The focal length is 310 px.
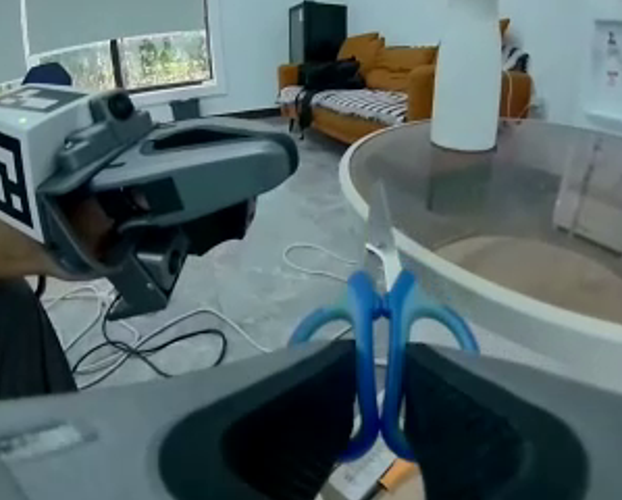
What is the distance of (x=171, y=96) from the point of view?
2.804 meters

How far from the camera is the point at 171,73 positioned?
9.255 feet

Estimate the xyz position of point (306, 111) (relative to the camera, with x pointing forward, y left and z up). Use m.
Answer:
(1.795, 0.048, 0.830)

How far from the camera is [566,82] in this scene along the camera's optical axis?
907 millimetres

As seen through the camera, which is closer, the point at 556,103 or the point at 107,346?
the point at 107,346

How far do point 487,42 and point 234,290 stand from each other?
82.6 centimetres

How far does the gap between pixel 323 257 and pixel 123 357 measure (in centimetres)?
59.5

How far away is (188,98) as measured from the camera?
9.260 feet

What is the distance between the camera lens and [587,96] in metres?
0.660

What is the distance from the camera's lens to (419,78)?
926 mm

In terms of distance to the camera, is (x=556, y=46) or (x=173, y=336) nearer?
(x=173, y=336)

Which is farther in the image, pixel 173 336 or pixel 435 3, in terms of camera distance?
pixel 435 3

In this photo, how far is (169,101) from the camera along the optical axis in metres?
2.809

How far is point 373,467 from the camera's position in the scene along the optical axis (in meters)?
0.397

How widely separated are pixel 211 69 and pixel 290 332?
9.947 ft

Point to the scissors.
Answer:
(377, 351)

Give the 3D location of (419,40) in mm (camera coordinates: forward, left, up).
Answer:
(1616, -646, 1319)

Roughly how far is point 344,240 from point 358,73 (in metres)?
1.299
